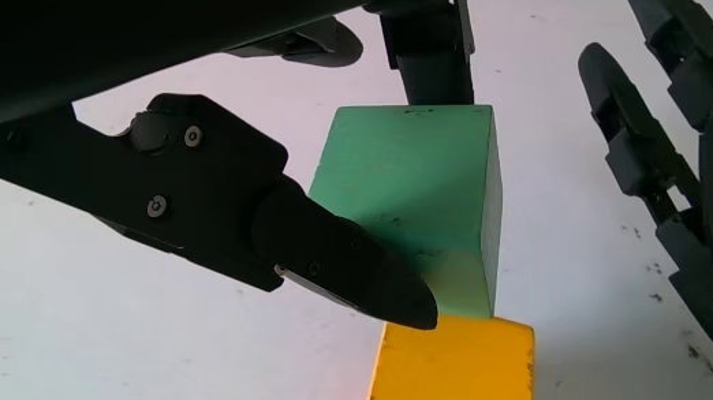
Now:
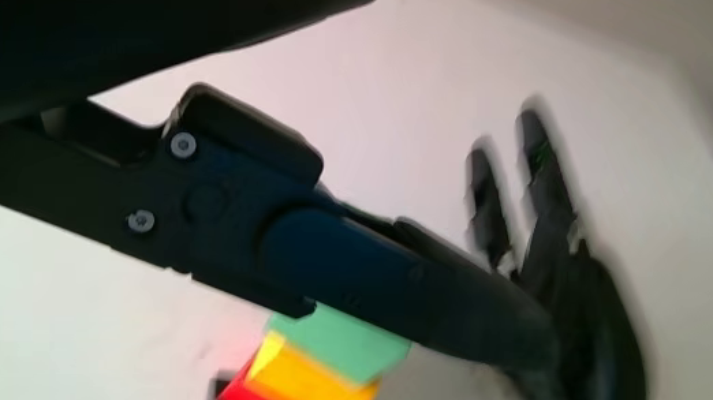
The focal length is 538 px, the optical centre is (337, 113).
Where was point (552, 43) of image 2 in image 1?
out of view
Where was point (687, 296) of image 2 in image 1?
out of view
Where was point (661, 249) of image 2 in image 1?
out of view
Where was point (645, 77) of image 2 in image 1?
out of view
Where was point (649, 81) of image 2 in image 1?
out of view
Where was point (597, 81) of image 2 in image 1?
out of view
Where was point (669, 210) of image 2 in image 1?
out of view
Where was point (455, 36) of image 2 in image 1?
out of view
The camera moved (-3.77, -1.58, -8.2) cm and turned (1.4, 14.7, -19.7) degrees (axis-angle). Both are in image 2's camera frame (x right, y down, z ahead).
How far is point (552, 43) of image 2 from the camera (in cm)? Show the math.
Match in image 1: out of view, so can't triangulate
Depth ≈ 80.0 cm
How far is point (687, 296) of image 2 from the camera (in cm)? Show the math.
Match in image 1: out of view, so can't triangulate
Depth ≈ 59.2 cm
